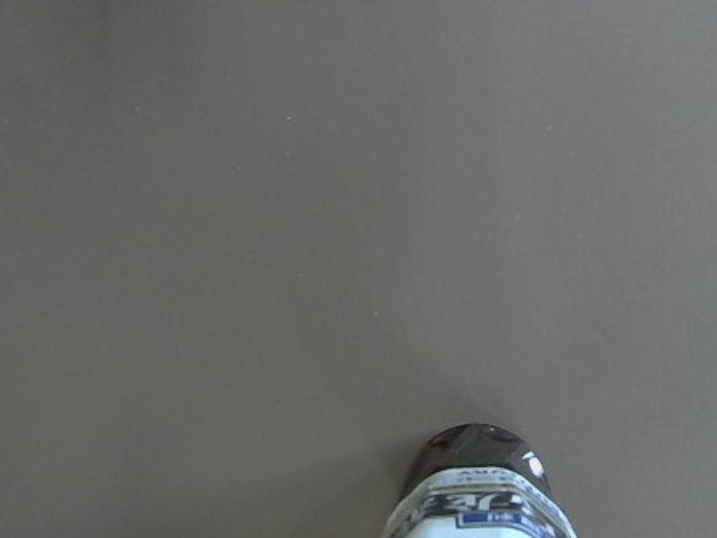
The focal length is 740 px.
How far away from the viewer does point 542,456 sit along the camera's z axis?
0.339 metres

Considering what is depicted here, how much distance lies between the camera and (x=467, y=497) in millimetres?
209

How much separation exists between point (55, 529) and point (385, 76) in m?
0.271

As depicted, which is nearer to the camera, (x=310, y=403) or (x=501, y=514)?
(x=501, y=514)

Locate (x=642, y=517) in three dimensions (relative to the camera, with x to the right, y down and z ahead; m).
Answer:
(0.129, 0.113, 0.331)

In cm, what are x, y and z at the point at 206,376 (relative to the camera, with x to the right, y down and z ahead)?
(-7.3, 5.2, 36.6)

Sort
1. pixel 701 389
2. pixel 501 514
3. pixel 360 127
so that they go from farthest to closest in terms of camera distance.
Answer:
1. pixel 360 127
2. pixel 701 389
3. pixel 501 514

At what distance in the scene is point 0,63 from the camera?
39.4 centimetres

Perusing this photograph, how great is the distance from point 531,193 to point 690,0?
0.121 m

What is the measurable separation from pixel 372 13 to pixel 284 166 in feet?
0.288

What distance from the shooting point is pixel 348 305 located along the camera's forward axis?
1.174ft

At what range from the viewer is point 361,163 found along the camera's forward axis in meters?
0.362

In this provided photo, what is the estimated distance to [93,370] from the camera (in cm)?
37.4

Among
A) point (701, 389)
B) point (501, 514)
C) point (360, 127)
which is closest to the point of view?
point (501, 514)

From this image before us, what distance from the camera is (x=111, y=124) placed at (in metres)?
0.383

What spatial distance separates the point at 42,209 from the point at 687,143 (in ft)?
1.043

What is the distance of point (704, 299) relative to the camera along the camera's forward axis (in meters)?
0.333

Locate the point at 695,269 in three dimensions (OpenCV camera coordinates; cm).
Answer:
(15.7, 0.0, 33.5)

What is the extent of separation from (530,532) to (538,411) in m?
0.165

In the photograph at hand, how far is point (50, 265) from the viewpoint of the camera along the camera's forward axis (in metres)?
0.382

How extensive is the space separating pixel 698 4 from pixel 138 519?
0.365 metres

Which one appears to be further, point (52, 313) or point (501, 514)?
point (52, 313)

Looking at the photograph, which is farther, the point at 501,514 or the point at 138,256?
the point at 138,256
